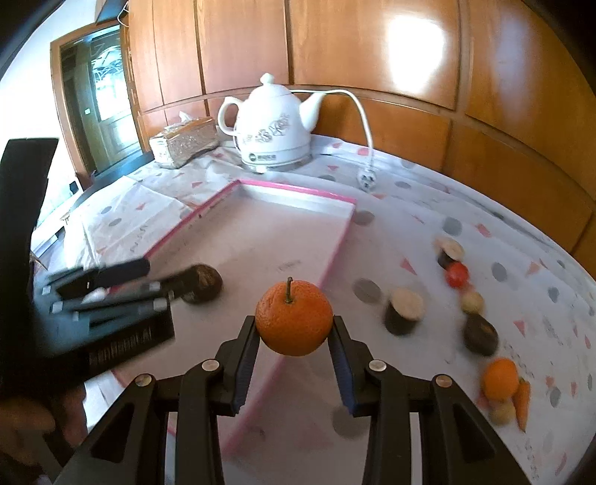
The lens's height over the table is 18 cm.
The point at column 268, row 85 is 17 cm above the table.
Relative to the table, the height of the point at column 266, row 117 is 11 cm.
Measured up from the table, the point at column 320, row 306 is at 9 cm.
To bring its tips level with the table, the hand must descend 6 cm.
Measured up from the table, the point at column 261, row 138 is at 7 cm.
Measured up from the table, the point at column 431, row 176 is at 2 cm.
